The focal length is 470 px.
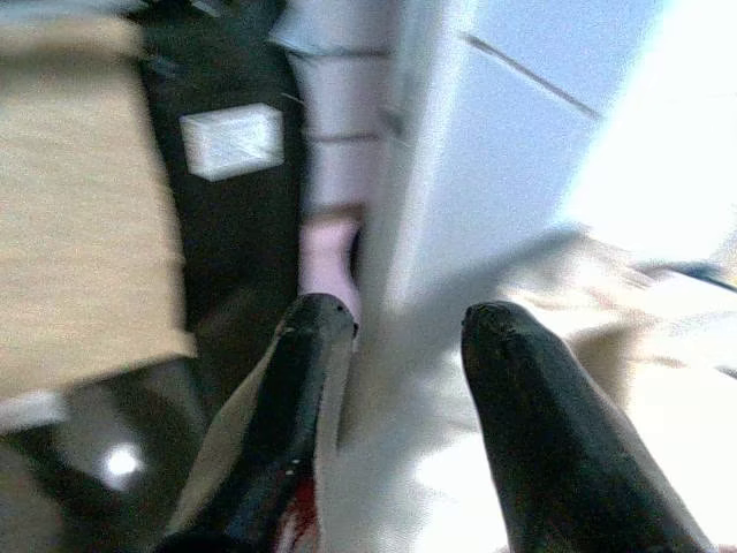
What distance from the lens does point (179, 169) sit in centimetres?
31.9

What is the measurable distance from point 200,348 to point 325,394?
0.419 metres

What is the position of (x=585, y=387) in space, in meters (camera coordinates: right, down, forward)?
(0.031, 0.017, 0.067)

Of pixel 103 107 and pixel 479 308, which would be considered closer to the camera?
pixel 479 308

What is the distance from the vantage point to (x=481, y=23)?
0.273 metres

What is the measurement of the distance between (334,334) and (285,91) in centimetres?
28.9

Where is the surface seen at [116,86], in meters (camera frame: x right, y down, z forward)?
(-0.146, -0.107, 0.270)

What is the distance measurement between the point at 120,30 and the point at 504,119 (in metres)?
0.224

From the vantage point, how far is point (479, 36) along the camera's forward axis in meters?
0.278

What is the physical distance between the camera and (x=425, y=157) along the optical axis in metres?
0.345

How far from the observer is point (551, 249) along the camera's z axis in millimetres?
267

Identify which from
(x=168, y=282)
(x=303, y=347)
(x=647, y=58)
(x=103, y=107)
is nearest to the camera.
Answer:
(x=303, y=347)

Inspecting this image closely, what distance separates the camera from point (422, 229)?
391 millimetres

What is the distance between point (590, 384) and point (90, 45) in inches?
11.64

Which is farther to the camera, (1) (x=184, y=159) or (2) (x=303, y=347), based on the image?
(1) (x=184, y=159)

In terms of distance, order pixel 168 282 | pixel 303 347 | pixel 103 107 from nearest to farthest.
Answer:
pixel 303 347 → pixel 103 107 → pixel 168 282

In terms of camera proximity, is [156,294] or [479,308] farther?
[156,294]

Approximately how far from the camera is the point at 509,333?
0.078 m

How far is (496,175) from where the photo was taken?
0.966 ft

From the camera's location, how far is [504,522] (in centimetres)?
7.1

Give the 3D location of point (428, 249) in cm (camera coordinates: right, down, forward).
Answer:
(5.1, -1.8, 39.0)

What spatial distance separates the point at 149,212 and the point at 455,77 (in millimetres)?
228

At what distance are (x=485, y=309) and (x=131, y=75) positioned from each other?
0.269 meters
